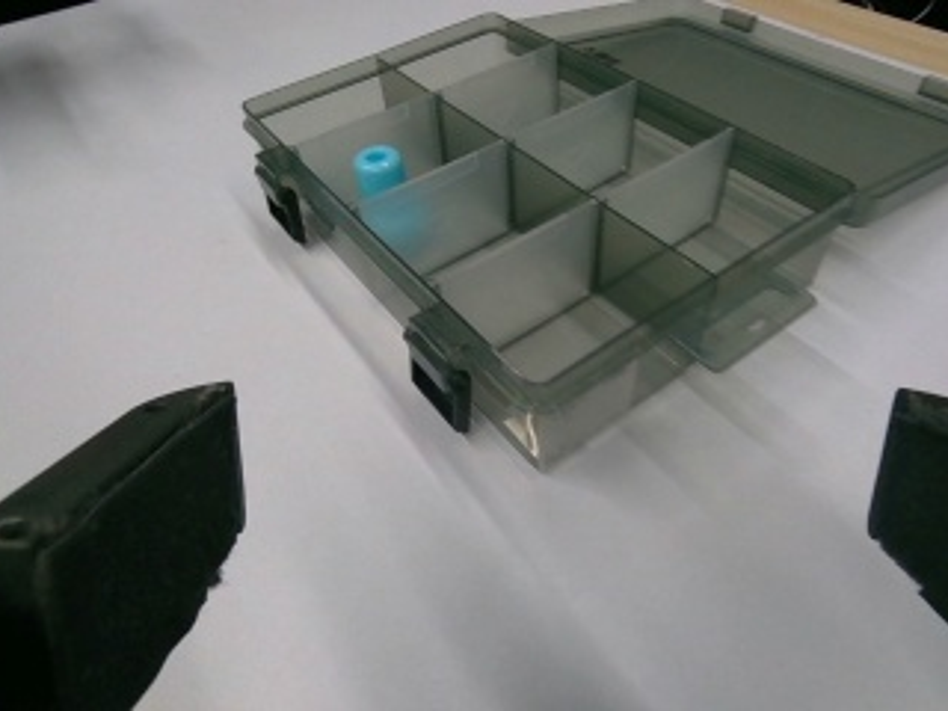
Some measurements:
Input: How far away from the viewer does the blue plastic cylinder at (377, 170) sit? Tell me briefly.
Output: It's roughly 22.7 cm from the lens.
